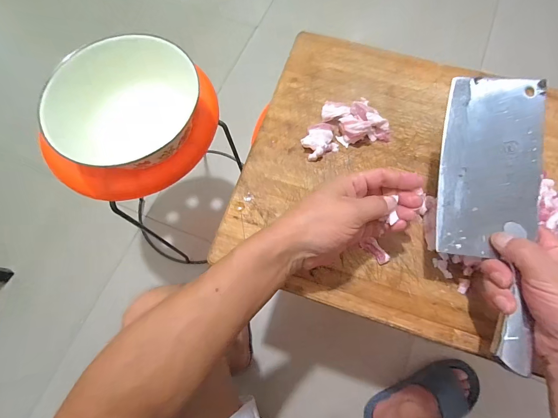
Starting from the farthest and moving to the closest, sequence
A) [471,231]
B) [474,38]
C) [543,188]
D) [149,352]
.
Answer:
[474,38]
[543,188]
[471,231]
[149,352]

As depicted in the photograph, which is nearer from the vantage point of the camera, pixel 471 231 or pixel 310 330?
pixel 471 231

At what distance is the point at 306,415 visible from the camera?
2.313 feet

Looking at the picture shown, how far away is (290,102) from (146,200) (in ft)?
2.047

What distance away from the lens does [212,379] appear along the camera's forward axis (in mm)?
379

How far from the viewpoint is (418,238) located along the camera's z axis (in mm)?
367

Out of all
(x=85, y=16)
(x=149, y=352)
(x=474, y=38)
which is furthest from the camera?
(x=474, y=38)

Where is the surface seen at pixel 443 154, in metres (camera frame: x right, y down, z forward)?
(0.169, -0.056, 0.307)

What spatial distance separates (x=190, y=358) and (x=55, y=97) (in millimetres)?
360

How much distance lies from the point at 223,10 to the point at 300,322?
115.4 cm

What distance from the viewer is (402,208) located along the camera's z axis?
0.307 metres

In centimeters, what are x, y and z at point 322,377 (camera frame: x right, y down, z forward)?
(10.7, 41.7, 74.0)

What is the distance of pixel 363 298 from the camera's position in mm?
347

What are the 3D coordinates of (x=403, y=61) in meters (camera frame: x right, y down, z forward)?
(0.188, -0.224, 0.453)

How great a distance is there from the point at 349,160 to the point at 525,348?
0.266 metres

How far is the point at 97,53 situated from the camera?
16.17 inches

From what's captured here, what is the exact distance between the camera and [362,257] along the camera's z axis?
0.359 meters

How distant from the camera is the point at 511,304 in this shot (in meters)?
0.268

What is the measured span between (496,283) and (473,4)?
1.702 metres

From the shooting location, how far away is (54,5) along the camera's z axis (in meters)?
0.960

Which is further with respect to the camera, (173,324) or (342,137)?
(342,137)

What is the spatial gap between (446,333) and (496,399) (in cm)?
51.3

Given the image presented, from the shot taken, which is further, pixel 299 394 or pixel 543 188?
pixel 299 394
